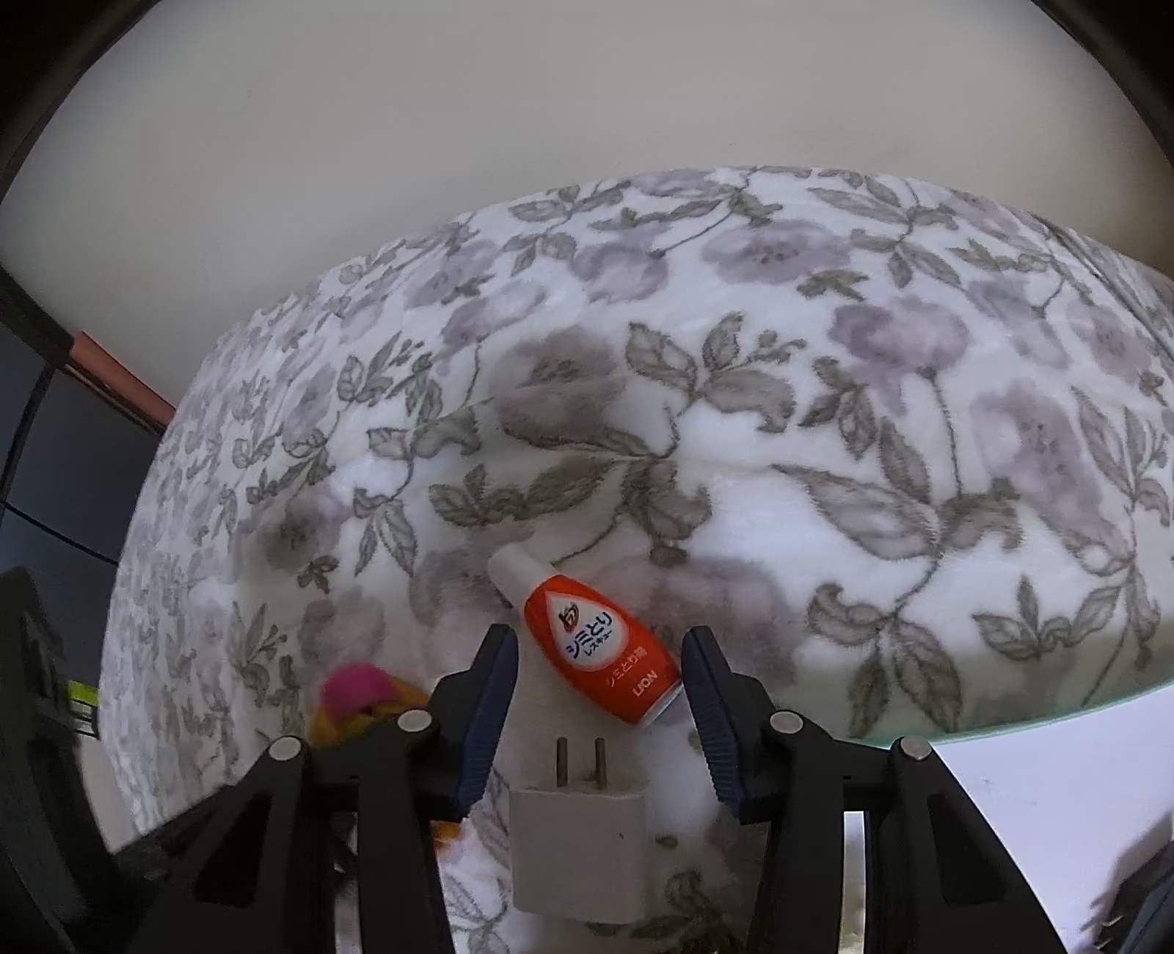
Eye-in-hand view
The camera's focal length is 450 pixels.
1. To pick up the orange bottle, how wide is it across (centimeters)? Just the number.
2.7
2. how far away is the orange bottle from the camera in this shot
Give it in centimeters. Just the number.
12.9
